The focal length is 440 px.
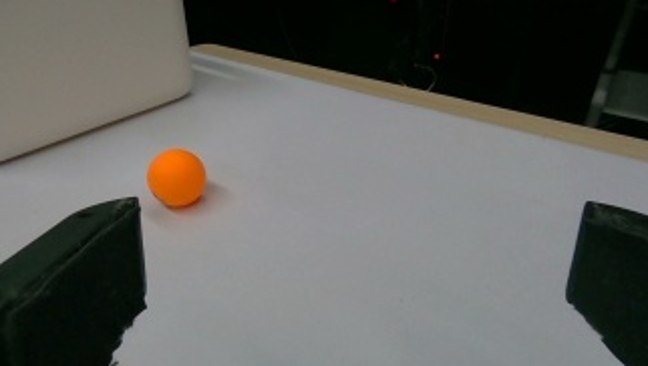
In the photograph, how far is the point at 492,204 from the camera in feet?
0.97

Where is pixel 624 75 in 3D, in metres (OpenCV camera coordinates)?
(0.961, -0.345, 1.413)

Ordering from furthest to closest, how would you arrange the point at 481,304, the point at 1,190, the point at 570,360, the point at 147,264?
the point at 1,190 > the point at 147,264 > the point at 481,304 > the point at 570,360

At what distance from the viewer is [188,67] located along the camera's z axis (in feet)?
1.55

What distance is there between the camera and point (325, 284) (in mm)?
239

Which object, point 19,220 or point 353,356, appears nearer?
point 353,356

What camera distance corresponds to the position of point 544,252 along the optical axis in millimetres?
255

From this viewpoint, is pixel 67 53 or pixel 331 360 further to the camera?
pixel 67 53

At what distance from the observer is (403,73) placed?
1.69m

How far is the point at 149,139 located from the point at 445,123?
0.27 meters

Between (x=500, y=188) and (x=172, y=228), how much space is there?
227 mm

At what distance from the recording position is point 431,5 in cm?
167.3

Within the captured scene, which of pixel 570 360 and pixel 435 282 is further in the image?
pixel 435 282

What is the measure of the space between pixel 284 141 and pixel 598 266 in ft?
1.06

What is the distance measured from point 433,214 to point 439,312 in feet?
0.27

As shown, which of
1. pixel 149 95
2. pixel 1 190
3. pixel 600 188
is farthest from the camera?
pixel 149 95

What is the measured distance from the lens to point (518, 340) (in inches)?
8.09

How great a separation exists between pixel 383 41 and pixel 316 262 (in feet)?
4.62

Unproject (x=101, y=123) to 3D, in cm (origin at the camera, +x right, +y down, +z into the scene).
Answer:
(-21.6, -5.8, 41.7)

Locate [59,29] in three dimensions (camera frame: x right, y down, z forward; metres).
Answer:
(-0.222, -0.130, 0.358)

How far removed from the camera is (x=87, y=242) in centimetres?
6.2

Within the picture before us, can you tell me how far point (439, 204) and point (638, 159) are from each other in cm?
17.0

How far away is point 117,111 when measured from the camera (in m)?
0.43
